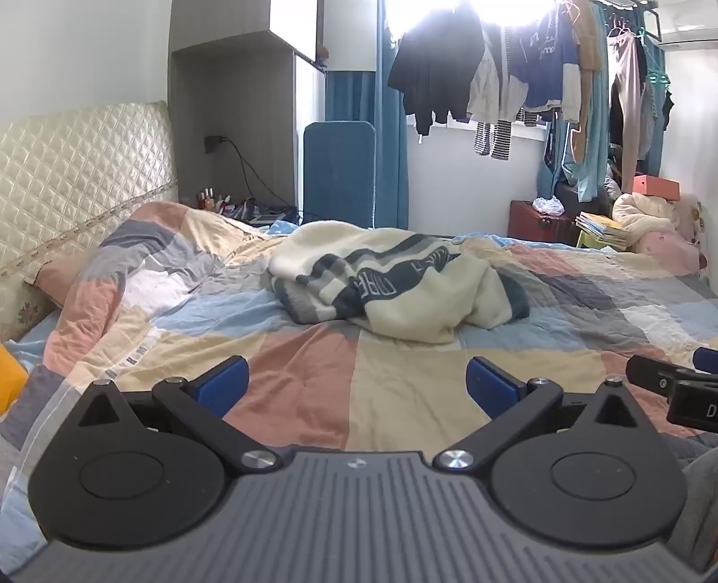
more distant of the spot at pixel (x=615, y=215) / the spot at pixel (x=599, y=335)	the spot at pixel (x=615, y=215)
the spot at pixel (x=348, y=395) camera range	0.45 m
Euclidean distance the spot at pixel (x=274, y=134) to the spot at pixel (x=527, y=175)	1.96 m
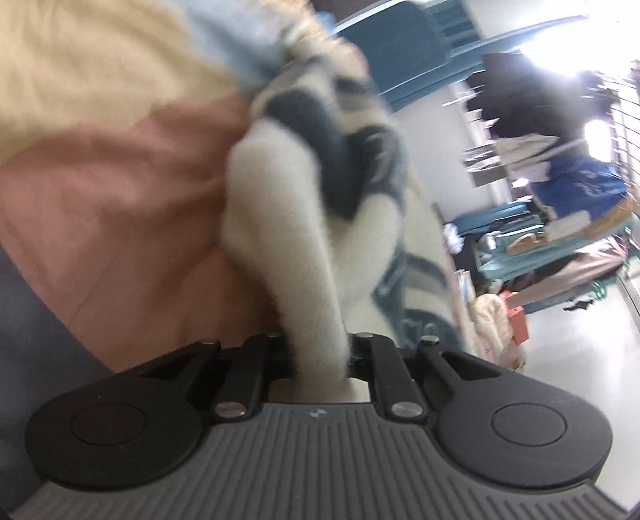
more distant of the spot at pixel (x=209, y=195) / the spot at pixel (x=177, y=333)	the spot at pixel (x=209, y=195)
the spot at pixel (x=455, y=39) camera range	1.51 m
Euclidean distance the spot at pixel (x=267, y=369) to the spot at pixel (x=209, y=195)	0.11 m
